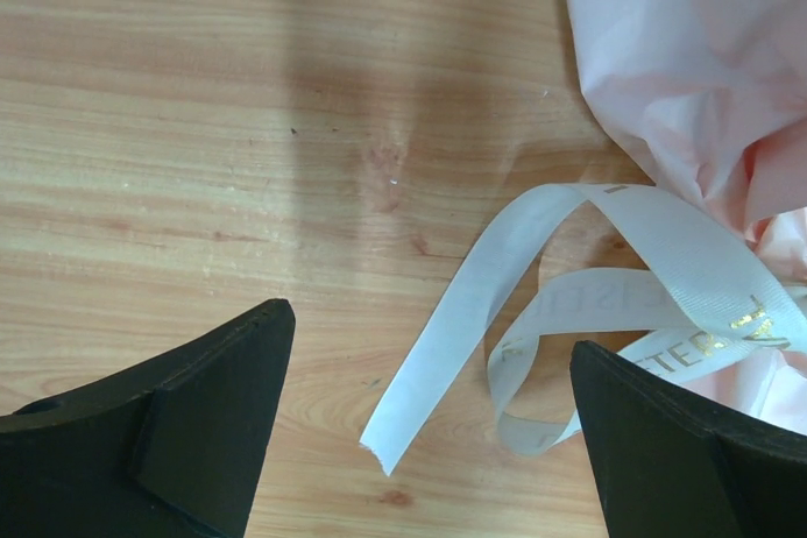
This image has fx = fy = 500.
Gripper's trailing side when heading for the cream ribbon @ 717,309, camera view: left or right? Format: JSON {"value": "left"}
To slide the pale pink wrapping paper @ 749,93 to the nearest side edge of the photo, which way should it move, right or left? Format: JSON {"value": "right"}
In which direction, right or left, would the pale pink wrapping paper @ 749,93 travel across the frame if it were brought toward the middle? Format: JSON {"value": "left"}
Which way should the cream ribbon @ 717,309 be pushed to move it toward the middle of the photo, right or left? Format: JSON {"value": "left"}
